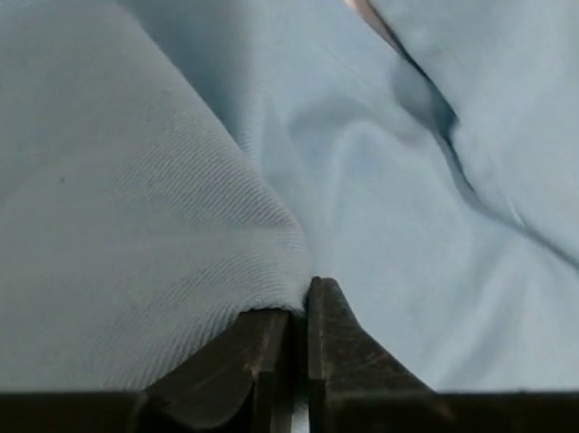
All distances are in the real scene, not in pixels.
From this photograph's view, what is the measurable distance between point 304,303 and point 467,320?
0.248 metres

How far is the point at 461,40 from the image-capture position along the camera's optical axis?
0.313m

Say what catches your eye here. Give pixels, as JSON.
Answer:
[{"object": "trousers", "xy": [142, 152]}]

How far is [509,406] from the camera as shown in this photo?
0.107 feet

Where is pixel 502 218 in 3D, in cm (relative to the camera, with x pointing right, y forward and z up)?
(12.9, 35.4, -0.1)

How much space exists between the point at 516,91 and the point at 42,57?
0.253 m

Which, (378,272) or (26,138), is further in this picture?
(378,272)

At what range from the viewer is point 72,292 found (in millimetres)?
152

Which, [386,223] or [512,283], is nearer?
[386,223]

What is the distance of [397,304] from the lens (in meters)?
0.319

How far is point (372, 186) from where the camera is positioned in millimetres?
299

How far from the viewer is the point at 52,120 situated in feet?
0.636

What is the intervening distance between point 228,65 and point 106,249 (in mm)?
94

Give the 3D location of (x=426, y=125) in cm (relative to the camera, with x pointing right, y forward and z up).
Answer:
(7.1, 31.0, 4.8)

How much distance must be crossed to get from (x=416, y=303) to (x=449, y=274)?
2.8 cm

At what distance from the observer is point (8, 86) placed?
204mm

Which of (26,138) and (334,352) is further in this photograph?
(26,138)

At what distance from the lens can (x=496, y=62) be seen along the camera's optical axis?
0.326 m
